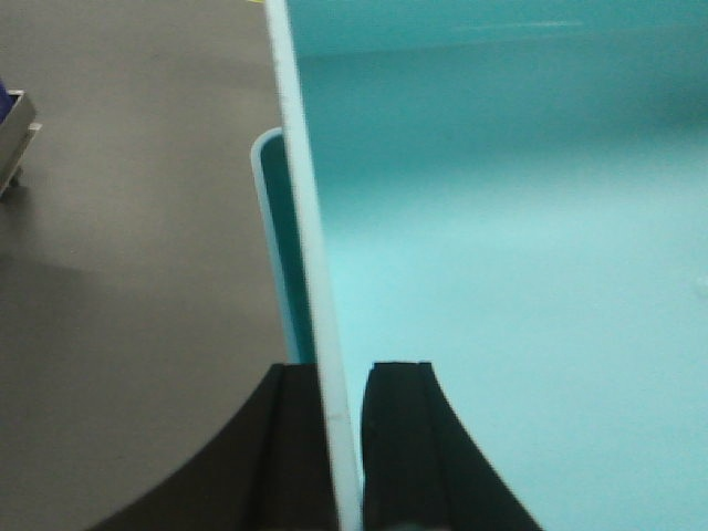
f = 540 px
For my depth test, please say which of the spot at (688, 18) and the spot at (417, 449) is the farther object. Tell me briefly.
The spot at (688, 18) is further away.

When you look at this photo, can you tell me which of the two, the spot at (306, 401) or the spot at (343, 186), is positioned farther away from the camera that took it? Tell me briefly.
Probably the spot at (343, 186).

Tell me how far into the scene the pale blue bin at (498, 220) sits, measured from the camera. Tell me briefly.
It's about 20.8 centimeters away.

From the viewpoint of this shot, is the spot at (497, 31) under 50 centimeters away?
yes

